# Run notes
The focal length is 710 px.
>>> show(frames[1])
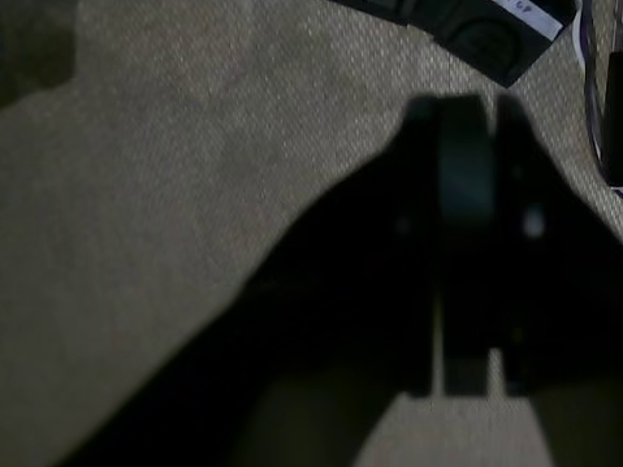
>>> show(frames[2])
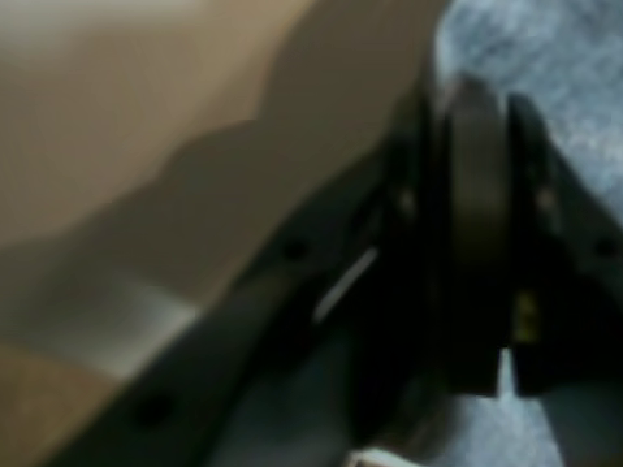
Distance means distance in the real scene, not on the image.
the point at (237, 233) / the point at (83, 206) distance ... 28 mm.
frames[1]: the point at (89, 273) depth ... 1013 mm.
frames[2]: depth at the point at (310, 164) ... 145 mm.
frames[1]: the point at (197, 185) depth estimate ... 899 mm.
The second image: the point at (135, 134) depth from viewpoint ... 141 mm.
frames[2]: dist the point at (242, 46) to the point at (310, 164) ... 26 mm.
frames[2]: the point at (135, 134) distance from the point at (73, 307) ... 36 mm.
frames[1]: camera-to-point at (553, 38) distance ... 668 mm.
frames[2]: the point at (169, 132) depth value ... 141 mm.
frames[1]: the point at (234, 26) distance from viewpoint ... 773 mm.
